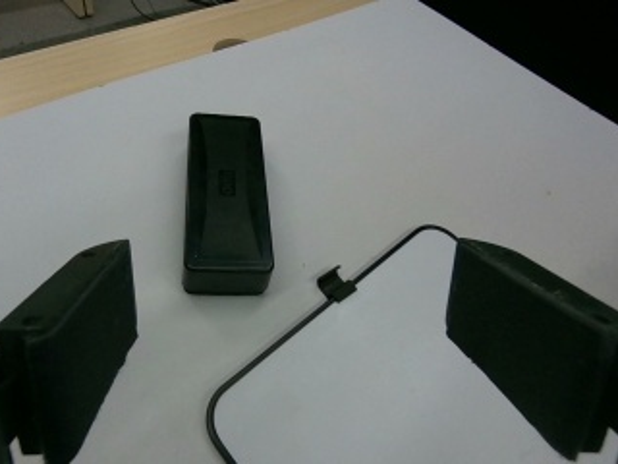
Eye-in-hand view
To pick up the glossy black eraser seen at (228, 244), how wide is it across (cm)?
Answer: 4.8 cm
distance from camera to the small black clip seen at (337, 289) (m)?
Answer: 0.252 m
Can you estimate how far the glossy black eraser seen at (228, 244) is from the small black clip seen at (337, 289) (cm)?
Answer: 7.2 cm
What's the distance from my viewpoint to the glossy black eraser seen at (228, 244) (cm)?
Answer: 23.1 cm
